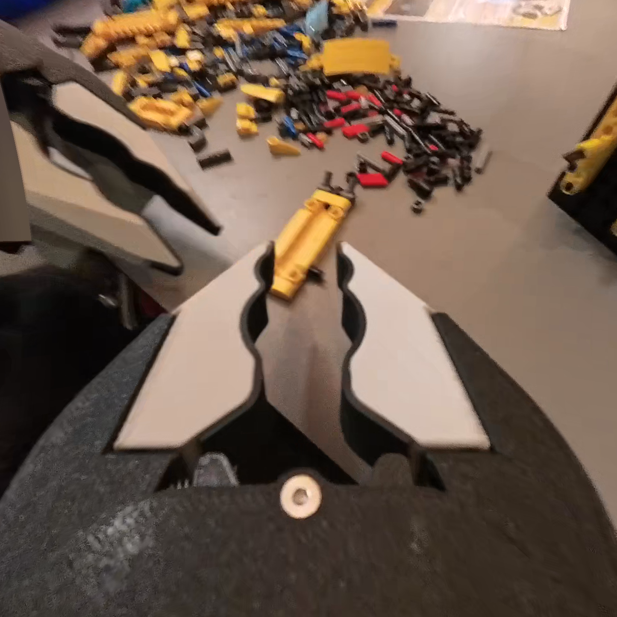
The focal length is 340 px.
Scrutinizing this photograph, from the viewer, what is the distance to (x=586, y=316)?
0.160 m

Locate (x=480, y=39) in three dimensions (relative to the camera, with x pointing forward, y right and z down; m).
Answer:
(0.275, 0.149, -0.235)

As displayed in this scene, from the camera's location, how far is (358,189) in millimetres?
213

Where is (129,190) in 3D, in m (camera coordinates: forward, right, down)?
(0.187, -0.099, -0.067)

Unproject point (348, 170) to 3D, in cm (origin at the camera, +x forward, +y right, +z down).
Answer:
(22.1, 2.7, -9.4)

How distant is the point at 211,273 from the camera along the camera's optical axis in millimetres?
196

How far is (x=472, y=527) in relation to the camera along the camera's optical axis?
0.052 meters

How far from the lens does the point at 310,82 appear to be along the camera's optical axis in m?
0.256

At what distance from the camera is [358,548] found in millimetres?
50

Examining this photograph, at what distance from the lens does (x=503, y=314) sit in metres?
0.166

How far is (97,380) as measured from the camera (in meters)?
0.077

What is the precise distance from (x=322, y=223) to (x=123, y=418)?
152 mm

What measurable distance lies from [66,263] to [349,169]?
0.172m

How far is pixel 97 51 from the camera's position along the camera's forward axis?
322 millimetres
